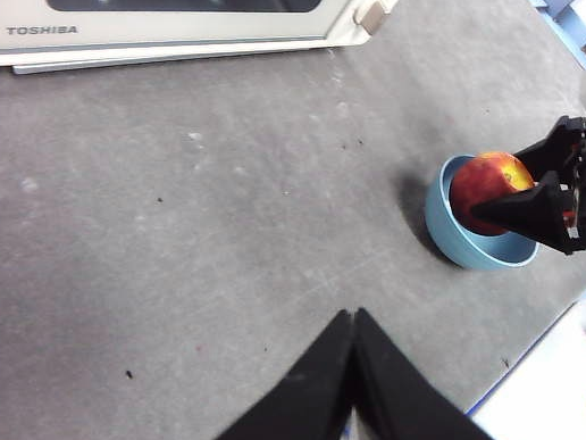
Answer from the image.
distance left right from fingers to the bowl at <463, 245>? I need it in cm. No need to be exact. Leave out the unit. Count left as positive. -9
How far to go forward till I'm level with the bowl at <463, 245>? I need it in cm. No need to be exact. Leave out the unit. 30
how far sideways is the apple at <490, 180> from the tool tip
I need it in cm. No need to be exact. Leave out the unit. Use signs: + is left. -12
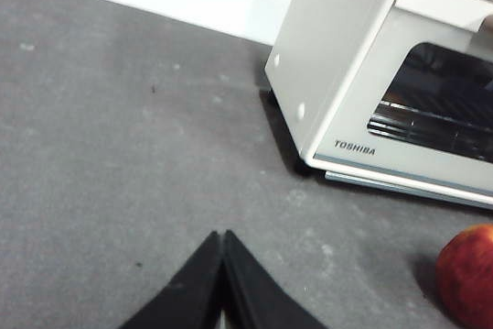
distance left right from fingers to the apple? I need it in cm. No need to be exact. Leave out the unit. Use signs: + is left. -17
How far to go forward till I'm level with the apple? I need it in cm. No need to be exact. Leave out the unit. 13
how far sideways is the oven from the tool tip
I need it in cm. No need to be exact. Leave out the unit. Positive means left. -14
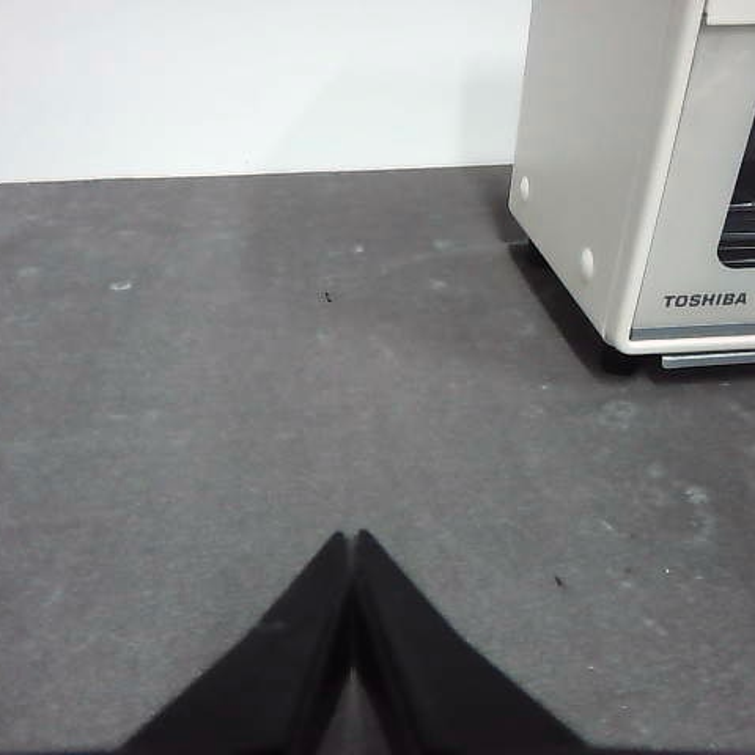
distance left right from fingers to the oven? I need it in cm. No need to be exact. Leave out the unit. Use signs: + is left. -12
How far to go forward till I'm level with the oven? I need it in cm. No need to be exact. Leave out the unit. 24
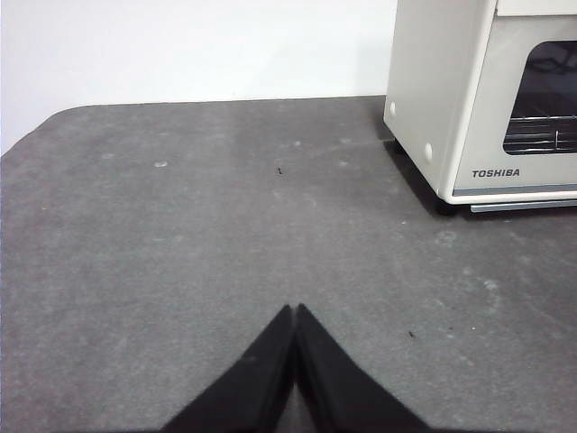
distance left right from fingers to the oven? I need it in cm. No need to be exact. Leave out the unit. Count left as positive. -14
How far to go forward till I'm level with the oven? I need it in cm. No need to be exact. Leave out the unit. 22
